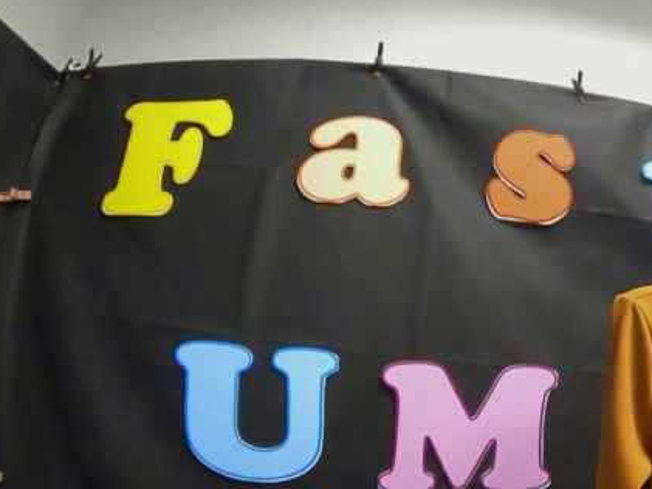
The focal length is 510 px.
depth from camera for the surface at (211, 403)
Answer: 0.936 m
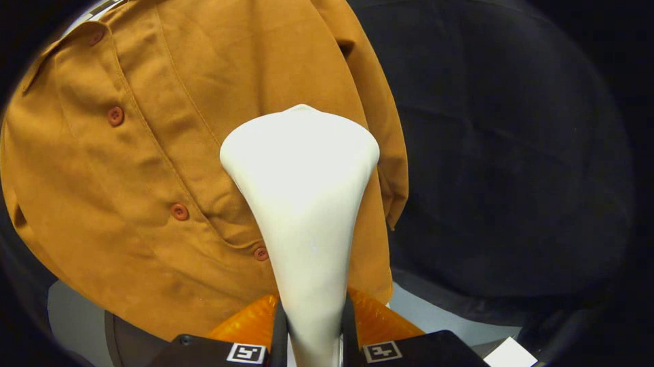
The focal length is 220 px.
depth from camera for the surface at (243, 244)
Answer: 0.167 m
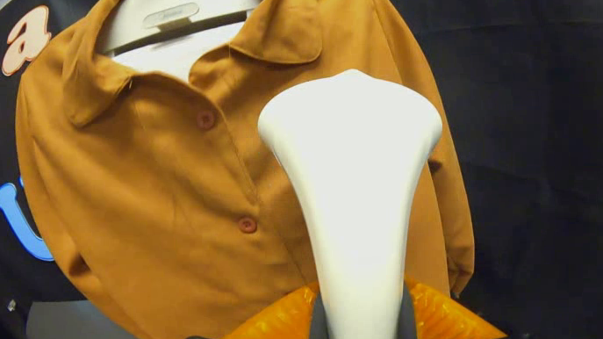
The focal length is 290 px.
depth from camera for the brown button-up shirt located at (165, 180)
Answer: 0.212 m
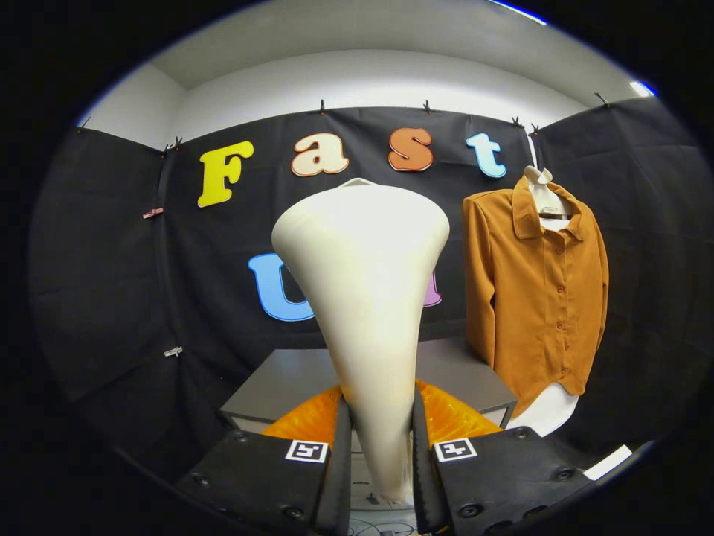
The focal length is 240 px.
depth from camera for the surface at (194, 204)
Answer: 0.859 m
